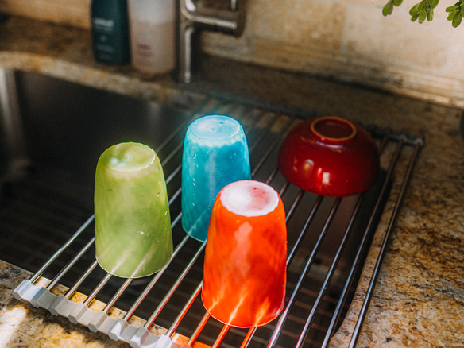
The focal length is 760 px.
The distance from the blue cup at pixel (210, 168) to the upside-down cup at pixel (245, 255) is 5.0in.
The depth of the blue cup at pixel (210, 168) is 30.7in.
Of the red bowl and the green cup at pixel (131, 212), the more distant from the viewpoint is the red bowl.
Seen from the camera, the upside-down cup at pixel (245, 255) lies at a depth of 27.1in.
